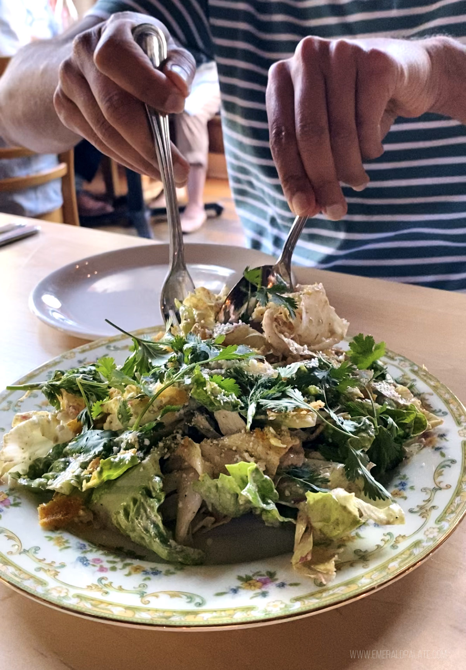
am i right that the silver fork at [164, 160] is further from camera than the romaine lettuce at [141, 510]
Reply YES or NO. YES
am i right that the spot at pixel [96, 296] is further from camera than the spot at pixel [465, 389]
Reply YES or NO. YES
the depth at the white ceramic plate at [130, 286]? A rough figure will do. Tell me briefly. From the viewpoint of this photo, the white ceramic plate at [130, 286] is 66 centimetres away.
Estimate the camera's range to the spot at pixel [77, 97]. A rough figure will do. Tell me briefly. From the lens, the spot at pixel [77, 97] is about 65 centimetres away.
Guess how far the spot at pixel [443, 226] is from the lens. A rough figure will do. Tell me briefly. The spot at pixel [443, 226] is at a depth of 73 centimetres.
